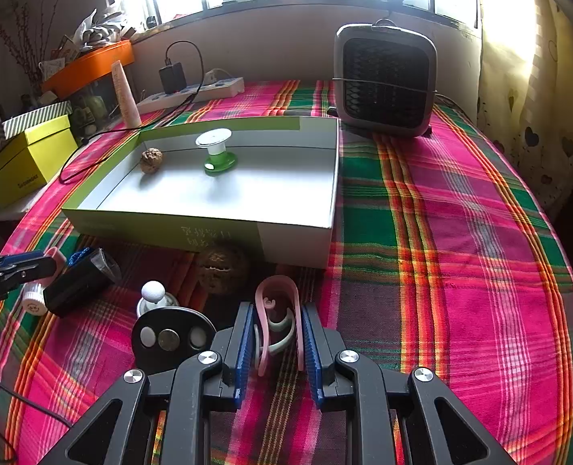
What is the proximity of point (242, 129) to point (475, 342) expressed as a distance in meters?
0.269

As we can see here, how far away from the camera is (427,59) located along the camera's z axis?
0.181 metres

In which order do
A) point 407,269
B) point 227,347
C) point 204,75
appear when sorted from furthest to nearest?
point 204,75, point 407,269, point 227,347

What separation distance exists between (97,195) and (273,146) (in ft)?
0.652

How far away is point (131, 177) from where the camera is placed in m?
0.244

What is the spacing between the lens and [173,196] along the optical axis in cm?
20.8

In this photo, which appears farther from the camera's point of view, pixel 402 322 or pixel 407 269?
pixel 407 269

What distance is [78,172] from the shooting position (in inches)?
11.12

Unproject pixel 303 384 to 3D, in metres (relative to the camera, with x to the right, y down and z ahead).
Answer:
(0.009, 0.073, 0.103)

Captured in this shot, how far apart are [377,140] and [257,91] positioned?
0.961 feet

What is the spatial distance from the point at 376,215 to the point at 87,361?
229 millimetres

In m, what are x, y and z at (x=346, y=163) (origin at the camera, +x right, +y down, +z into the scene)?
(0.057, -0.066, 0.226)

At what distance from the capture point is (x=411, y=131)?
0.247 meters

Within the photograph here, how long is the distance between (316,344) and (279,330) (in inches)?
1.24

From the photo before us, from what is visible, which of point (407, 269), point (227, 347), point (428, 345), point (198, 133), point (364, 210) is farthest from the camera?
point (198, 133)

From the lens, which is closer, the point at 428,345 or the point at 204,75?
the point at 428,345

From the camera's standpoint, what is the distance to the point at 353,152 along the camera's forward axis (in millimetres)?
239

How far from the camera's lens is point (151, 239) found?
160mm

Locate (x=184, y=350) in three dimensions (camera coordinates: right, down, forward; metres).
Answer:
(-0.047, 0.055, 0.099)

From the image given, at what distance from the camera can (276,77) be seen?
1.719 ft

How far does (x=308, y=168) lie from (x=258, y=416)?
7.60 inches

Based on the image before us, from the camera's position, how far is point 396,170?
0.214 metres

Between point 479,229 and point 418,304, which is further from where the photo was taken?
point 479,229
